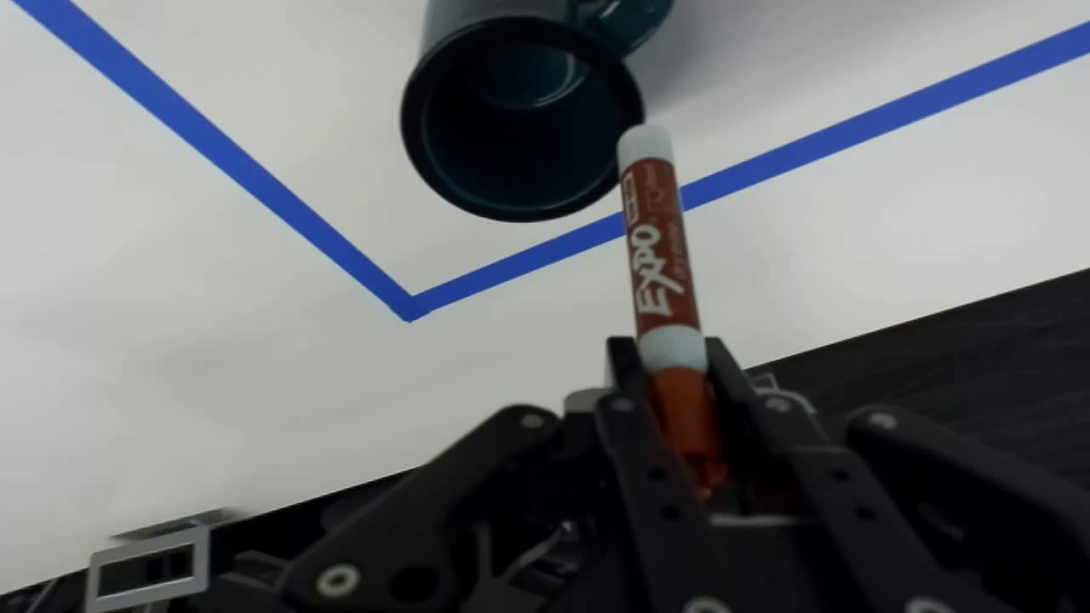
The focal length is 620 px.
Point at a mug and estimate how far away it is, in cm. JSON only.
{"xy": [524, 100], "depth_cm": 34.3}
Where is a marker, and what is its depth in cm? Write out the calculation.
Position in the image: (664, 296)
Edge pixels: (635, 316), (695, 306)
Apparent size = sqrt((695 - 635)^2 + (316 - 306)^2) = 61 px
Actual size: about 1.6 cm
Depth = focal length * actual size / apparent size = 620 * 1.6 / 61 = 16.3 cm
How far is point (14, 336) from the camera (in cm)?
50.3
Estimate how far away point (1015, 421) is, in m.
2.003
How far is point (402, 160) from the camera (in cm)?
38.7
